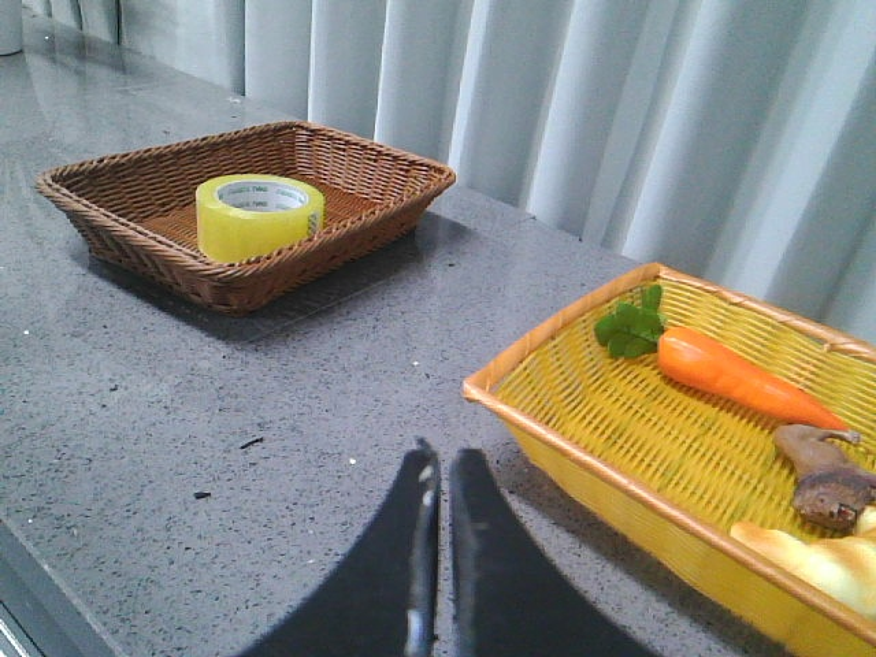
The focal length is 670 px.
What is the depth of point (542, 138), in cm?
81.8
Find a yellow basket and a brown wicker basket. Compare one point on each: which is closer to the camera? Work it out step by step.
Yellow basket: at (674, 464), depth ≈ 44.9 cm
Brown wicker basket: at (129, 201), depth ≈ 62.7 cm
Depths: 44.9 < 62.7
Closer: yellow basket
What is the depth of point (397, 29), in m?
0.874
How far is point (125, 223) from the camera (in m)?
0.510
